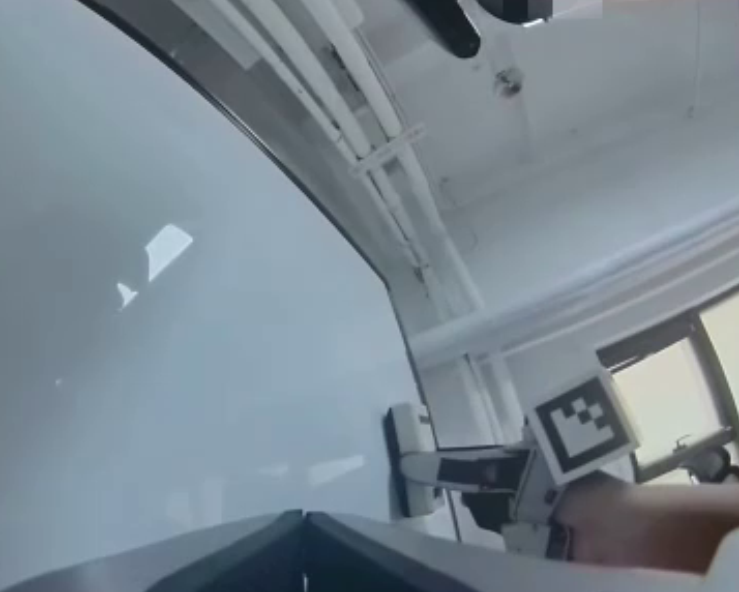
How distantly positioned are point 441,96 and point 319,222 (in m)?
2.138

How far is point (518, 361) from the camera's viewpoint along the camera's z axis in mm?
2067

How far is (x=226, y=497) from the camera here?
0.104m

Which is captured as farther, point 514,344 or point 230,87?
point 514,344

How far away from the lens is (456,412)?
198.3 centimetres

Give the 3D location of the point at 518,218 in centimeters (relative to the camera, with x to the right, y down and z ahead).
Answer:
(113.6, -60.8, 238.2)

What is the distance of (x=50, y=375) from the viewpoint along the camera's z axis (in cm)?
6.5

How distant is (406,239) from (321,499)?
2075 mm

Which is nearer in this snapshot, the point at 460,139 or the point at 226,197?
the point at 226,197

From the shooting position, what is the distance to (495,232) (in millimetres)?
2383

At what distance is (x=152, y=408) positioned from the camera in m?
0.094

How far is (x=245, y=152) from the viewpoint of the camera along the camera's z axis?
0.968 ft

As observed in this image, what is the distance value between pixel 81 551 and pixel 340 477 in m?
0.168

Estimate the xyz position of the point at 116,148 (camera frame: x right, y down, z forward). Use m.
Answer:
(-0.133, -0.090, 0.136)

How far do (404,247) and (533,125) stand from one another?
147.6 centimetres

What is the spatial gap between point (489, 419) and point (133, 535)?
2.049 m

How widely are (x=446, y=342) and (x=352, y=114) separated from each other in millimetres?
1273

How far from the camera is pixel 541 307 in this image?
5.517 ft

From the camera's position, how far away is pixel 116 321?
0.319ft

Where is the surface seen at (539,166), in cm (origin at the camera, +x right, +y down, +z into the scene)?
(144.2, -111.5, 256.7)

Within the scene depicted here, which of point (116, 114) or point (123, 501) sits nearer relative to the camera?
point (123, 501)

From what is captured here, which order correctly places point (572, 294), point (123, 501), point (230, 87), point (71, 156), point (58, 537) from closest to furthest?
point (58, 537) → point (123, 501) → point (71, 156) → point (230, 87) → point (572, 294)

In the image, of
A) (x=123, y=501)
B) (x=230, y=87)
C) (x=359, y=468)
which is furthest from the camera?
(x=230, y=87)
